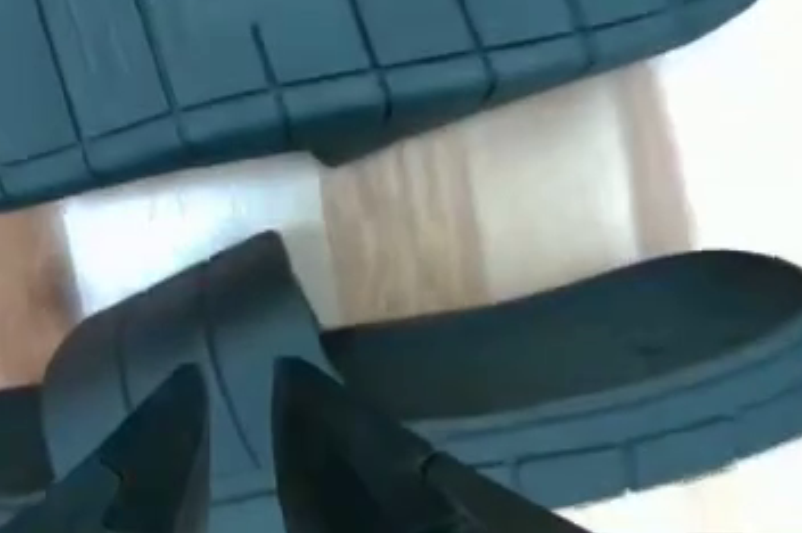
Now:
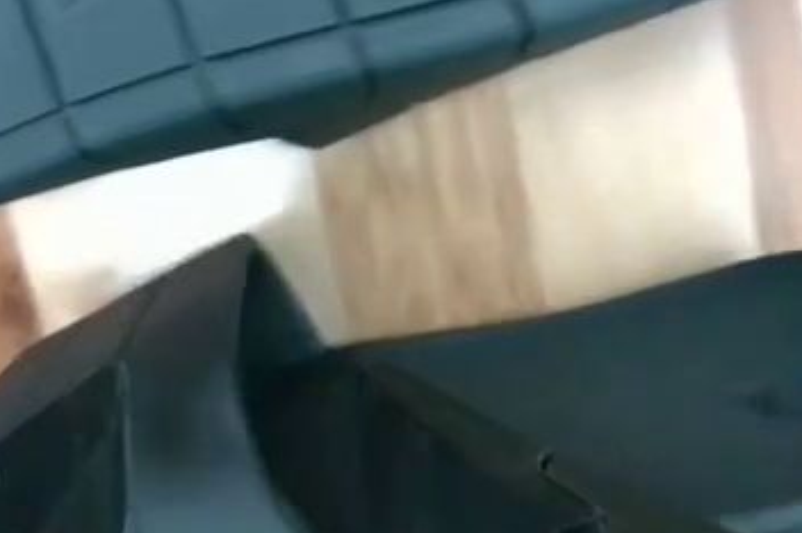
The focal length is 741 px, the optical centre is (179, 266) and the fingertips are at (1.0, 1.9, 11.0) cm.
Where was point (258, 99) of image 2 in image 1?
[314, 115]
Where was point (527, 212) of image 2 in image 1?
[477, 230]
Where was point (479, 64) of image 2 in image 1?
[459, 105]
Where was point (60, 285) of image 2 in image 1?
[102, 277]
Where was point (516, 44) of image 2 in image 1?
[484, 91]
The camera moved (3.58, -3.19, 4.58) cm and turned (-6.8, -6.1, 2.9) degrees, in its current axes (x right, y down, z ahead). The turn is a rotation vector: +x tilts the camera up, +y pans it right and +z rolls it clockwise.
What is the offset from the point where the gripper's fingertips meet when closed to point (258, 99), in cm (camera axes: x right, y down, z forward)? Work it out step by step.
Same point in image 1: (314, 115)
Lens distortion: small
With the camera's turn undone = (314, 115) rotated by (6.8, 6.1, -2.9) degrees = (393, 6)
Shift in x = 393 - 258 = 135 px
Pixels from centre = 393 - 179 = 214 px
Depth = (focal length * move right - pixels from centre * move ahead) / shift = (741 * 3.58 - 214 * 4.58) / 135 = (2652.78 - 980.12) / 135 = 1672.66 / 135 = 12.4 cm
Right of the camera = (x - centre x) * depth / focal length = (258 - 179) * 12.4 / 741 = 1.3 cm
Down from the camera = (y - centre y) * depth / focal length = (99 - 266) * 12.4 / 741 = -2.8 cm
From the fingertips = (right, down, depth) - fingertips = (1.3, -2.8, 12.4) - (1.0, 1.9, 11.0) = (0.3, -4.7, 1.4) cm
Would the fingertips close on that exact spot? no
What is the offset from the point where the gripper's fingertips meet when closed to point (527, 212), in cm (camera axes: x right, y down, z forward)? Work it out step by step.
Same point in image 1: (477, 230)
Lens distortion: small
With the camera's turn undone = (477, 230) rotated by (6.8, 6.1, -2.9) degrees = (574, 118)
Shift in y = 118 - 212 = -94 px
Pixels from centre = 118 - 266 = -148 px
Depth = (focal length * move down - pixels from centre * move ahead) / shift = (741 * (-3.19) - (-148) * 4.58) / (-94) = (-2363.79 - (-677.84)) / (-94) = -1685.95 / (-94) = 17.9 cm
Right of the camera = (x - centre x) * depth / focal length = (527 - 179) * 17.9 / 741 = 8.4 cm
Down from the camera = (y - centre y) * depth / focal length = (212 - 266) * 17.9 / 741 = -1.3 cm
From the fingertips = (right, down, depth) - fingertips = (8.4, -1.3, 17.9) - (1.0, 1.9, 11.0) = (7.4, -3.2, 6.9) cm
Would the fingertips close on that exact spot? no
